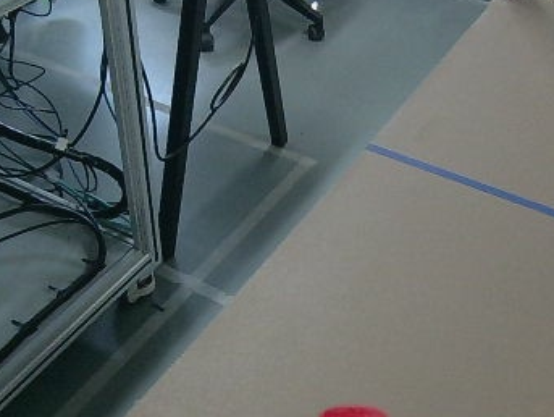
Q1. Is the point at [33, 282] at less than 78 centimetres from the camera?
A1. no

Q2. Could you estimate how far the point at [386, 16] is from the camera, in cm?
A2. around 270.1 centimetres

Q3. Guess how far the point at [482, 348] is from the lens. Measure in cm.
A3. around 49.3 centimetres

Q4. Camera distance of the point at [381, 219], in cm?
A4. around 59.0 centimetres

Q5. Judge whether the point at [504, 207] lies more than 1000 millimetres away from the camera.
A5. no

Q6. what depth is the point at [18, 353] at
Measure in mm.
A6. around 1386 millimetres

